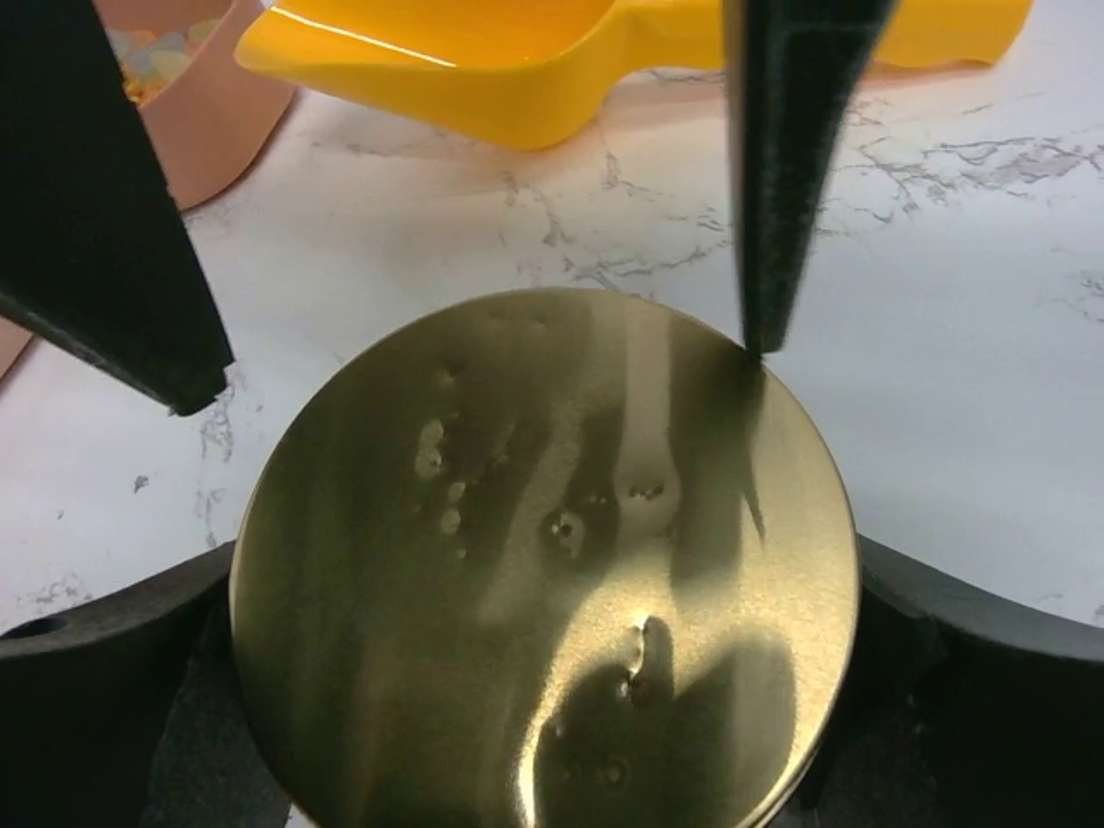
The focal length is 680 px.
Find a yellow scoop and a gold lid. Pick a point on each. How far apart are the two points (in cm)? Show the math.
Yellow scoop: at (511, 73), depth: about 18.7 cm
Gold lid: at (545, 577), depth: about 8.0 cm
Gap in the image plane: about 11.5 cm
Depth gap = 18.7 - 8.0 = 10.7 cm
Total distance = sqrt(gap in the image plane^2 + depth gap^2) = sqrt(11.5^2 + 10.7^2) = 15.7 cm
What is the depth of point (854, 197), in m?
0.19
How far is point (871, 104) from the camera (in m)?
0.20
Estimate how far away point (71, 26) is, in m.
0.09
